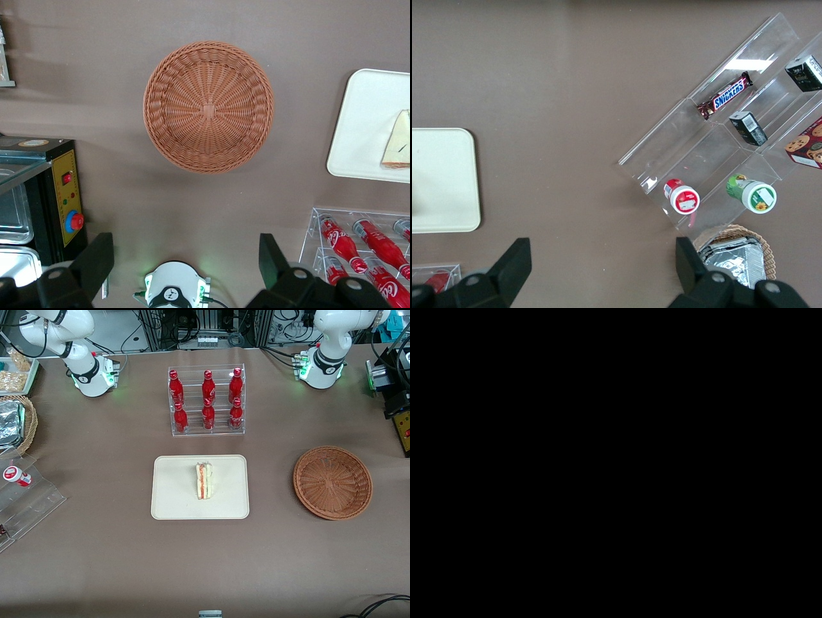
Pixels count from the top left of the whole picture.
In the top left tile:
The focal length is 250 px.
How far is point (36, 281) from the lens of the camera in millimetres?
103

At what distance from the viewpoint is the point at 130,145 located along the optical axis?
64.1 centimetres

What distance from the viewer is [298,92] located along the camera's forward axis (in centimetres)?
59.0

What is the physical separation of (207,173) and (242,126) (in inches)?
5.65

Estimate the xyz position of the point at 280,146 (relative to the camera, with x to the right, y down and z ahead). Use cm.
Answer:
(18.7, -2.6, 63.3)

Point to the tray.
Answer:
[362,128]

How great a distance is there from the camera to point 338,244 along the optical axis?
1.915 ft

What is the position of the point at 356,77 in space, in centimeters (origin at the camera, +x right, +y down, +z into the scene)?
(34.5, -18.5, 57.1)

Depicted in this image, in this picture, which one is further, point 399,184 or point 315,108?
point 399,184

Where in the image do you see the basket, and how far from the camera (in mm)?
(208,115), 600 mm

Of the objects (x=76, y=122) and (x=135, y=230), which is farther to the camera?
(x=135, y=230)

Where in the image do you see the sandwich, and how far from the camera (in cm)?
(398, 146), 60.8 cm

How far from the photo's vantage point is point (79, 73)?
0.588 m

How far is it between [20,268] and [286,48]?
0.839 metres

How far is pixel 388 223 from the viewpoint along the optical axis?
69.4 centimetres

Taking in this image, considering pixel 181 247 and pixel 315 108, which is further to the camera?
pixel 181 247

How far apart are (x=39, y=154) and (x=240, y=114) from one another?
45.4 cm

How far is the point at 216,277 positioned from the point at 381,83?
69.3 cm

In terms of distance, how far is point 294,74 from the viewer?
22.73 inches

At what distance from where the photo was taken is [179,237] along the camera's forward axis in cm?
72.6
